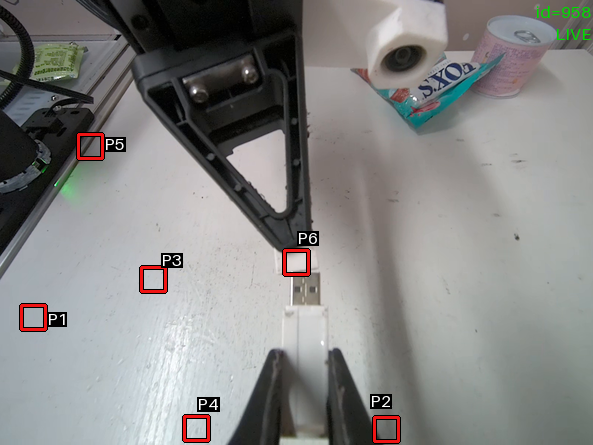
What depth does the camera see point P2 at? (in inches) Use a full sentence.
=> From the viewpoint of this photo, point P2 is 6.0 inches away.
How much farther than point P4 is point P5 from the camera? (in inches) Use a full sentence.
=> The distance from the camera to point P5 exceeds that to point P4 by 5.6 inches.
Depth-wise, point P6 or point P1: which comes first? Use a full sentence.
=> Between point P6 and point P1, the one that comes first in depth is point P6.
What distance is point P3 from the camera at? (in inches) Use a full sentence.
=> In this image, the depth of point P3 is roughly 8.3 inches.
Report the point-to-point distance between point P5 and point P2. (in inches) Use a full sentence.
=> A straight line from point P5 to point P2 would be 15.3 inches long.
